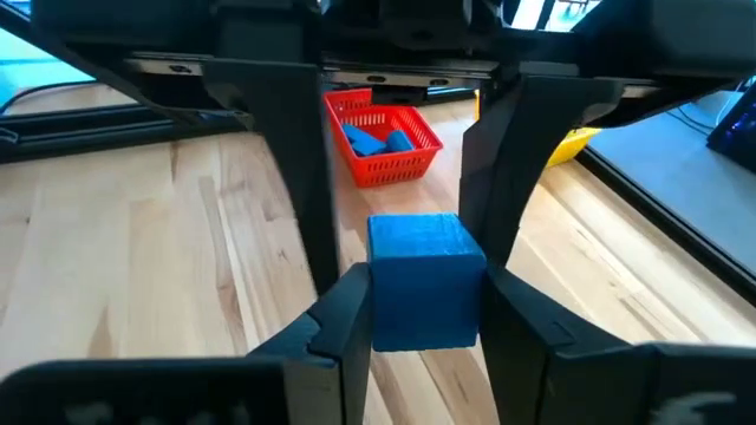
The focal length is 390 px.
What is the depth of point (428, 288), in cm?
10.2
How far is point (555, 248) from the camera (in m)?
0.44
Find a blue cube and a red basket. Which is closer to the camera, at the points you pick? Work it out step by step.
Blue cube: pixel (422, 280), depth ≈ 10.1 cm
Red basket: pixel (384, 159), depth ≈ 44.9 cm
Comparison: 10.1 < 44.9
Answer: blue cube
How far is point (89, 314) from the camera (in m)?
0.32
